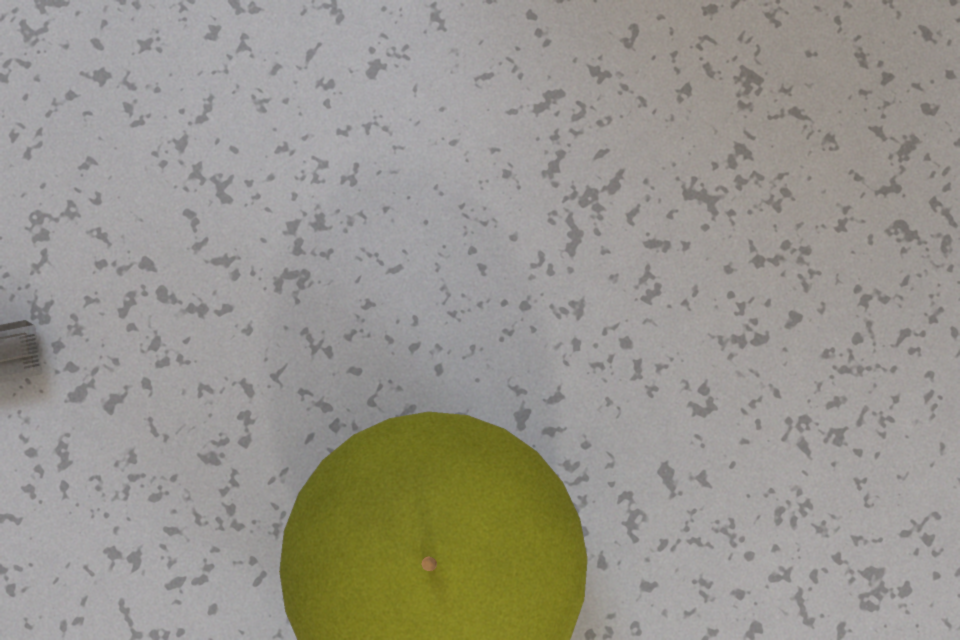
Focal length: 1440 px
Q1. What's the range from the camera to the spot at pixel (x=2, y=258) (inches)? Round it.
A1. 13 inches

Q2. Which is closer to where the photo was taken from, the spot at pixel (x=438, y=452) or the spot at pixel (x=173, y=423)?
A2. the spot at pixel (x=438, y=452)

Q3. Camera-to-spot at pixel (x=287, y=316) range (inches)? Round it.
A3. 13 inches

